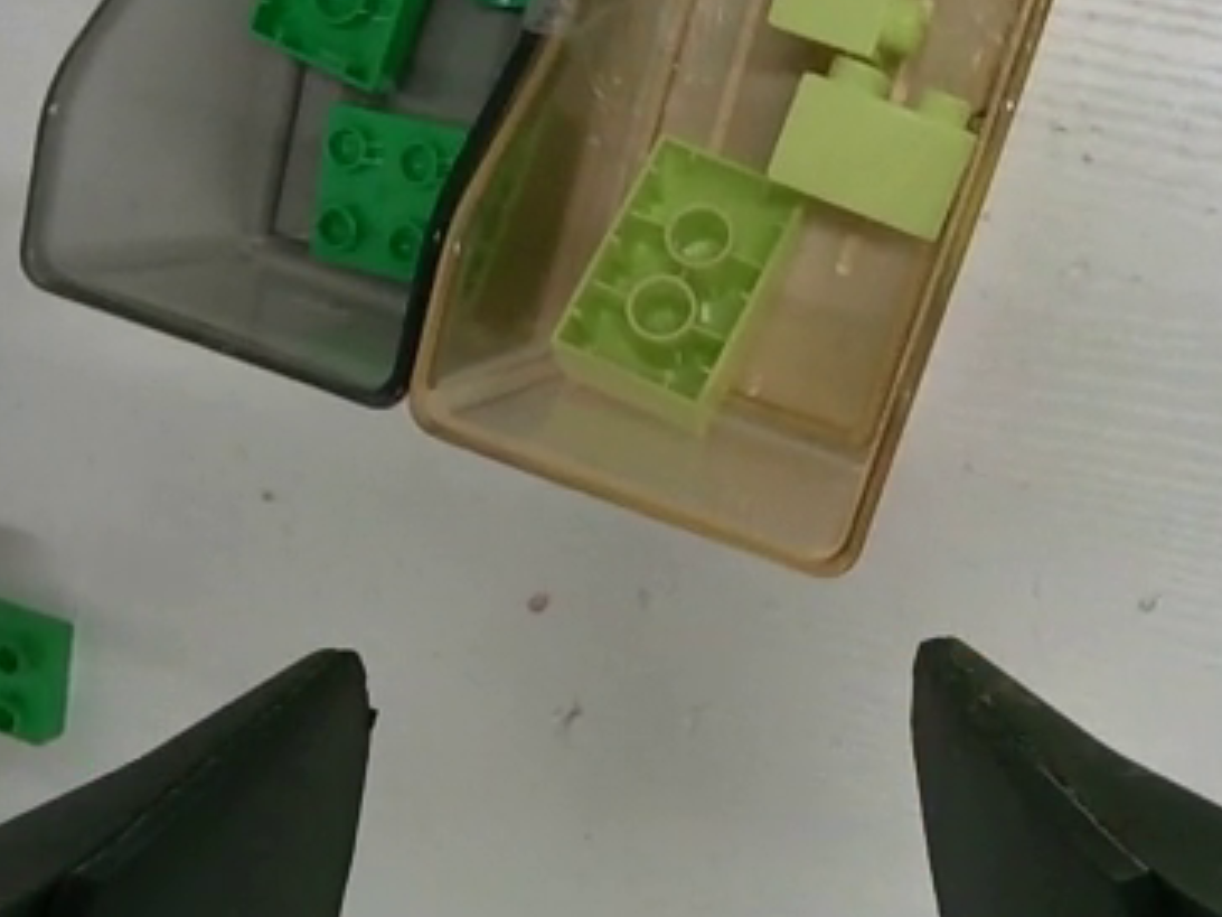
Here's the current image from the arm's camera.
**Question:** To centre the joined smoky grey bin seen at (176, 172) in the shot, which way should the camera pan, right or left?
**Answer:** left

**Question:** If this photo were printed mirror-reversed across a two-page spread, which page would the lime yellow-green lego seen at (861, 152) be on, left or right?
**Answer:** left

